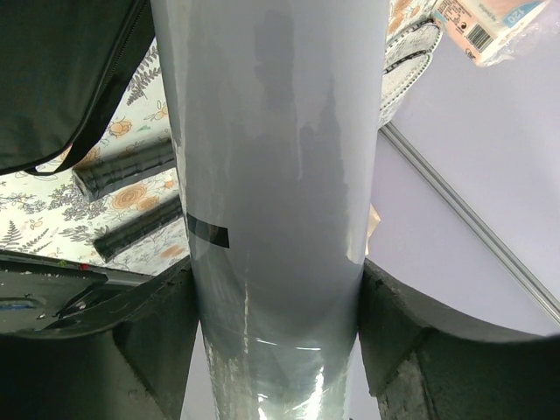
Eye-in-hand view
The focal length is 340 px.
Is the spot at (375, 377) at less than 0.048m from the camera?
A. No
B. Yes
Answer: A.
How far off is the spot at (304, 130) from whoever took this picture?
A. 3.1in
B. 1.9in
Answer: A.
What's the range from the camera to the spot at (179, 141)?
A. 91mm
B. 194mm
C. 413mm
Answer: A.
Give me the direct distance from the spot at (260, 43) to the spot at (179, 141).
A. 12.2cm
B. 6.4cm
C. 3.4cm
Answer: C.
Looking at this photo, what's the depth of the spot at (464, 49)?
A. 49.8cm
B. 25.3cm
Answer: A.
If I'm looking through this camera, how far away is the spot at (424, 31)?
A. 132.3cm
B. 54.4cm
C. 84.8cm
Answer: B.
